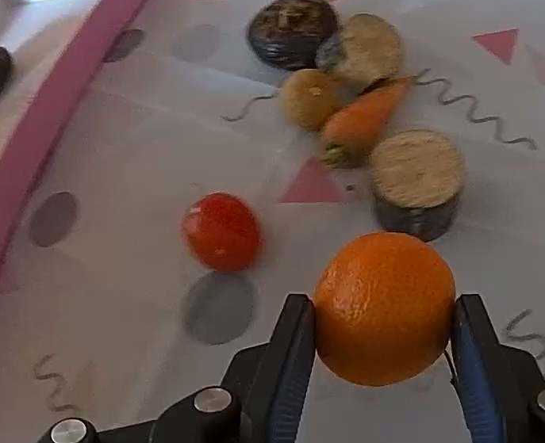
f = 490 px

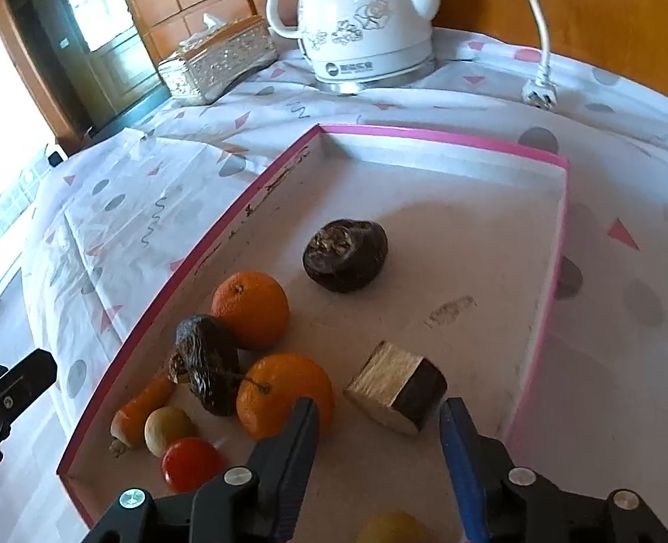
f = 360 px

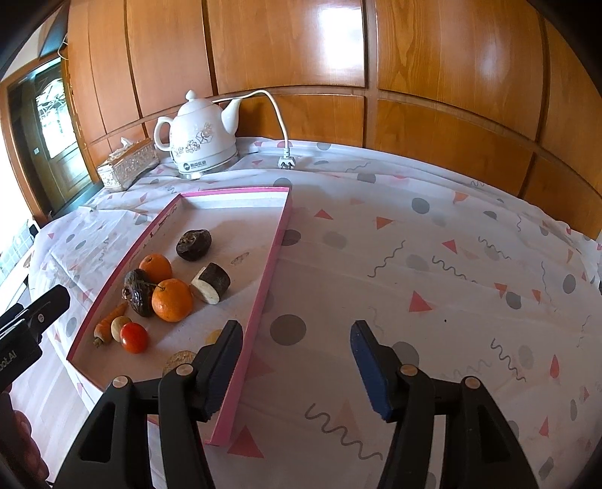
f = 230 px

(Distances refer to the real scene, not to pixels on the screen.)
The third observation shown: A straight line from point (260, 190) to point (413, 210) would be 23.5 centimetres long.
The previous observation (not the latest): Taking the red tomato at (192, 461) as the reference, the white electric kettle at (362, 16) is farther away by 17.9 centimetres.
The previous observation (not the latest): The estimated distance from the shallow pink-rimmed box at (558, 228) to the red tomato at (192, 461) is 20.3 centimetres.
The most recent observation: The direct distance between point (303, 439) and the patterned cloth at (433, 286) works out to 20.1 centimetres.
